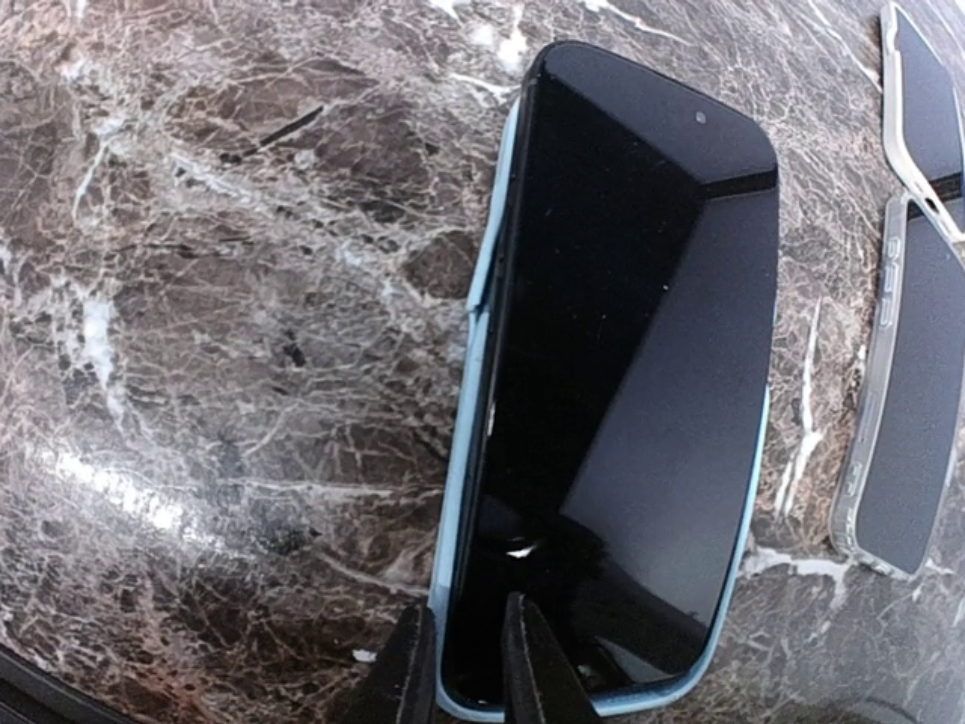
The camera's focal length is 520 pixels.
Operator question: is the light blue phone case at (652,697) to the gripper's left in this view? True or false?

false

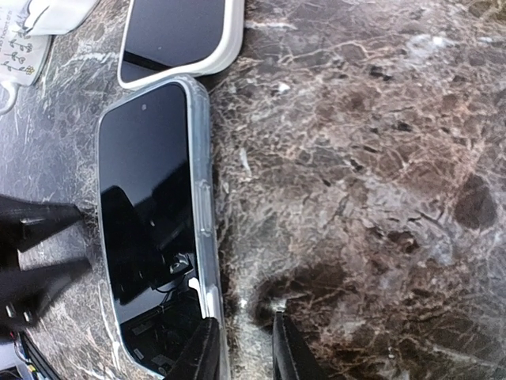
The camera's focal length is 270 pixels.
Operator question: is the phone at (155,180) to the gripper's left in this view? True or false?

true

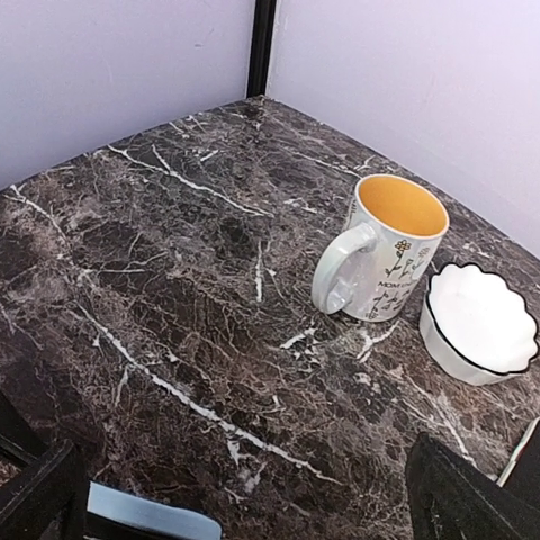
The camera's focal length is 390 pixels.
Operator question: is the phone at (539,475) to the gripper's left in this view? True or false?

false

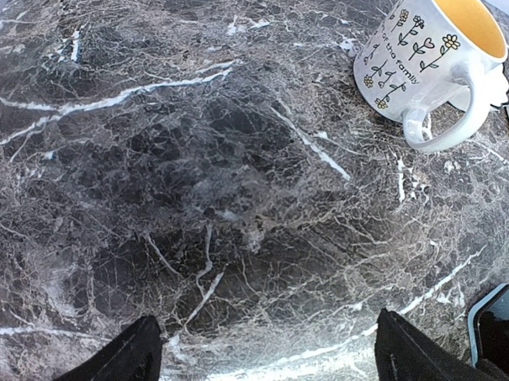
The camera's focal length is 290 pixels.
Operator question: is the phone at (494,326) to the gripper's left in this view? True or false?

false

